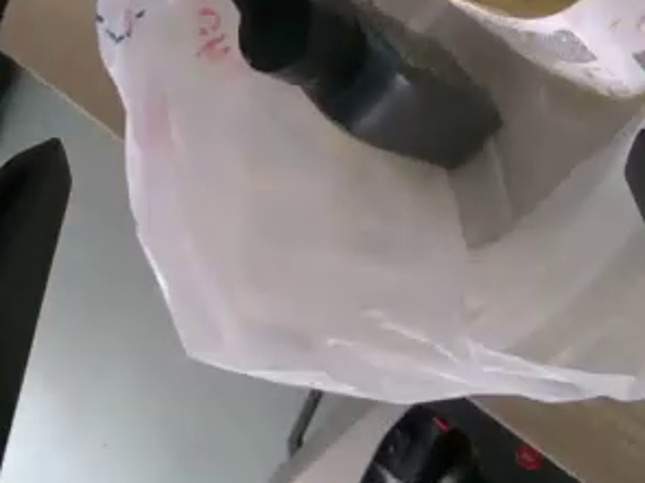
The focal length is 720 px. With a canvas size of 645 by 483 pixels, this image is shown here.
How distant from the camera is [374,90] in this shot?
248 mm

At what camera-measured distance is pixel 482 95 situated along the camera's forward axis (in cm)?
30.9

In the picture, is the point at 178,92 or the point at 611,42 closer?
the point at 611,42

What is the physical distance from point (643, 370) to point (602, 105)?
0.354 feet

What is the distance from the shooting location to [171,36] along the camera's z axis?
25.3 centimetres

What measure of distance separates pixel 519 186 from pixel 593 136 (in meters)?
0.037

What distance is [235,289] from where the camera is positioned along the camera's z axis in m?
0.282

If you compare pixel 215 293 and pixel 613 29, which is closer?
pixel 613 29

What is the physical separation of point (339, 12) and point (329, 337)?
119 millimetres

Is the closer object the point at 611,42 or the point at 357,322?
the point at 611,42

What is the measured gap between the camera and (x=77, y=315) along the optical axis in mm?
1632

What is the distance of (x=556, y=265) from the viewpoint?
0.965 feet

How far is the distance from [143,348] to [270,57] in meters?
1.361

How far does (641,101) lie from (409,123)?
9.1cm

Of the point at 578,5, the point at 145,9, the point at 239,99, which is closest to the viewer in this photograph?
the point at 578,5

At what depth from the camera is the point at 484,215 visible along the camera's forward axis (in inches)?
12.50

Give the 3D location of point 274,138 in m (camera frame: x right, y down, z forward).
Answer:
(-0.021, -0.045, 0.303)

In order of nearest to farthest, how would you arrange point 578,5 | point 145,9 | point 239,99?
point 578,5 < point 145,9 < point 239,99

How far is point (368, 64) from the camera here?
0.244m

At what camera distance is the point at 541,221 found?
1.003 feet

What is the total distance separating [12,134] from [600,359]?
178.3 cm

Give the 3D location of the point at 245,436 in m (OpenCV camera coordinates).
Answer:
(-0.144, 0.361, 1.349)

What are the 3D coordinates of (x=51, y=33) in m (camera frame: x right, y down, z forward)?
(-0.208, -0.160, 0.528)
